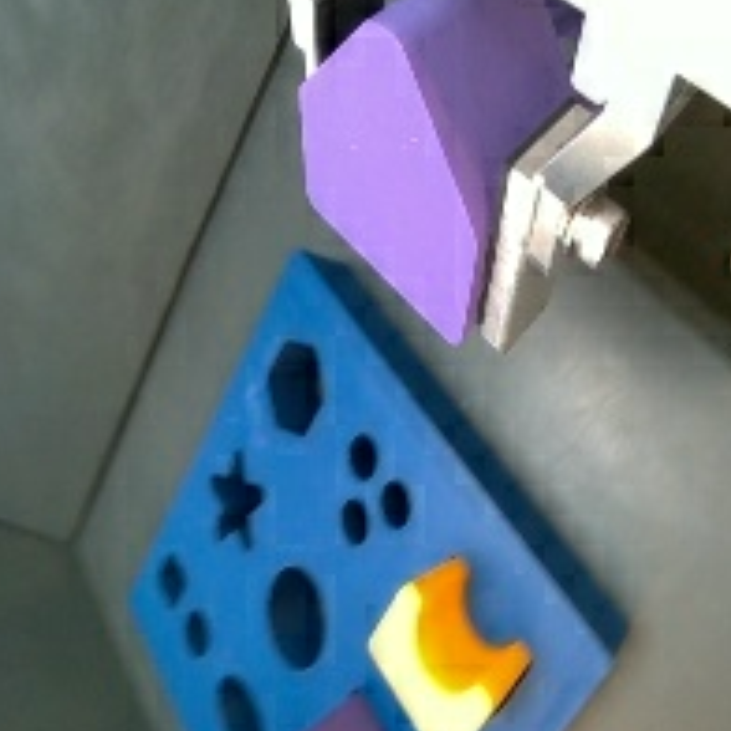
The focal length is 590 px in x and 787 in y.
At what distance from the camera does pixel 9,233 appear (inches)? around 17.1 in
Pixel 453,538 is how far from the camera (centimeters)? around 28.4 cm
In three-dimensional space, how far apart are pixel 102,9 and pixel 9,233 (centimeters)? around 14.3 cm
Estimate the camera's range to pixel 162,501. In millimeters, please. around 474 mm
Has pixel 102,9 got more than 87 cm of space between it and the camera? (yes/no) no
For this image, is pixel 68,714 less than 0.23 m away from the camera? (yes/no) no
